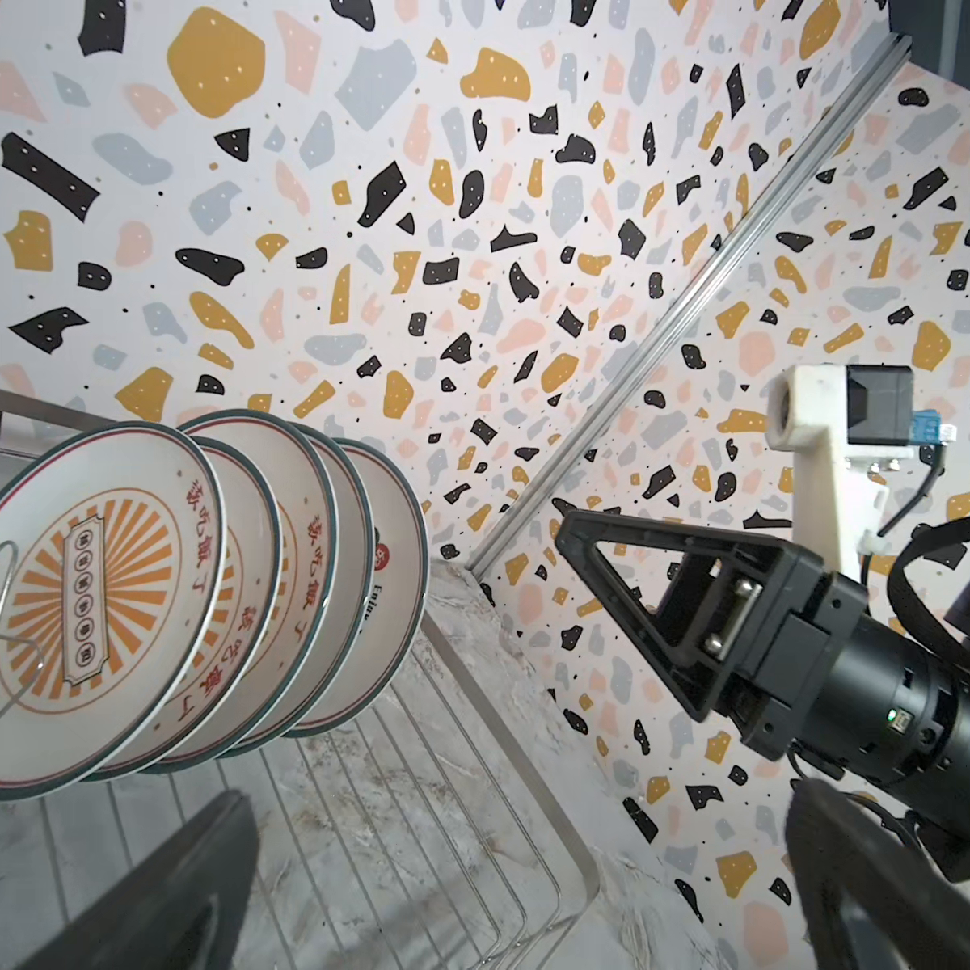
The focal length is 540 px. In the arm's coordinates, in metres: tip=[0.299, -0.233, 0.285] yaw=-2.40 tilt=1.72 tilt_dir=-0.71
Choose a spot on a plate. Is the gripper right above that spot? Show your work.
Plate: pixel (63, 668)
Going straight down, the gripper lands: below the image
Offset right in the image ≈ -0.131 m
Offset up in the image ≈ 0.166 m
Image right, in the arm's axes = (cos(yaw), sin(yaw)) = (cos(-2.40), sin(-2.40)) = (-0.737, -0.675)
Image up, in the arm's axes = (-sin(yaw), cos(yaw)) = (0.675, -0.737)
Move = offset right × image right + offset up × image up = -0.131 × (-0.737, -0.675) + 0.166 × (0.675, -0.737) = (0.209, -0.034) m
New position = tip + move = (0.299, -0.233) + (0.209, -0.034) = (0.508, -0.267) m
Distance to move = √(0.209² + (-0.034)²) = 0.212 m
Lined up (within 0.02 m)? 0.212 ≥ 0.02, so no
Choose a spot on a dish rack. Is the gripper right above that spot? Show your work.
Dish rack: pixel (424, 854)
Going straight down, the gripper lands: below the image
Offset right in the image ≈ 0.120 m
Offset up in the image ≈ 0.263 m
Image right, in the arm's axes = (cos(yaw), sin(yaw)) = (cos(-2.40), sin(-2.40)) = (-0.737, -0.675)
Image up, in the arm's axes = (-sin(yaw), cos(yaw)) = (0.675, -0.737)
Move = offset right × image right + offset up × image up = 0.120 × (-0.737, -0.675) + 0.263 × (0.675, -0.737) = (0.089, -0.275) m
New position = tip + move = (0.299, -0.233) + (0.089, -0.275) = (0.388, -0.508) m
Distance to move = √(0.089² + (-0.275)²) = 0.289 m
Lined up (within 0.02 m)? 0.289 ≥ 0.02, so no
